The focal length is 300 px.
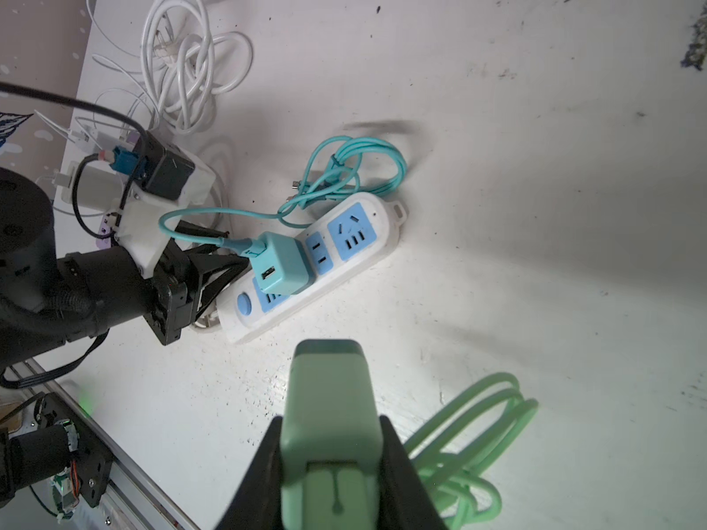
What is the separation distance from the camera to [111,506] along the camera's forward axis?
0.369 metres

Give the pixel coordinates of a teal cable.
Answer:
(348, 156)

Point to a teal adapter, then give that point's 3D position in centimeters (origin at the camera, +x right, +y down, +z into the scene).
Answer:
[282, 268], at (-5.2, 0.3, 21.3)

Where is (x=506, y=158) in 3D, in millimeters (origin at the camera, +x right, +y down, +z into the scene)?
(110, -73, 226)

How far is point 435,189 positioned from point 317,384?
0.195m

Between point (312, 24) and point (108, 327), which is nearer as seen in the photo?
point (108, 327)

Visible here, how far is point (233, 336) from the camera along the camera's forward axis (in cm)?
28.5

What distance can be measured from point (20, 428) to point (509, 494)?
2.425ft

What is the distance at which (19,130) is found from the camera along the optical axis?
50.2cm

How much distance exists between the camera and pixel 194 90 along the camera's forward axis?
351 mm

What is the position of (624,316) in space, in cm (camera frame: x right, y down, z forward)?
(16.3, 2.9, 19.4)

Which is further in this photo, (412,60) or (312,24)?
(312,24)

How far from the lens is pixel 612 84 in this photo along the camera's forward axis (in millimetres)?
205

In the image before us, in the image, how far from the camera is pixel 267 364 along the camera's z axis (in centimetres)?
29.4

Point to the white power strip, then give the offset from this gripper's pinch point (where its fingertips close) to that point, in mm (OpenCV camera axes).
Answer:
[385, 220], offset (32, -81, 135)

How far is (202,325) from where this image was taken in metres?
0.335

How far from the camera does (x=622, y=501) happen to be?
0.188m

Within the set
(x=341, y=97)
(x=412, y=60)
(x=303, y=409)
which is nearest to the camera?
(x=303, y=409)

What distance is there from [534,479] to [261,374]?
0.759 ft

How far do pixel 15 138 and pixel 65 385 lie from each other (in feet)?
1.431
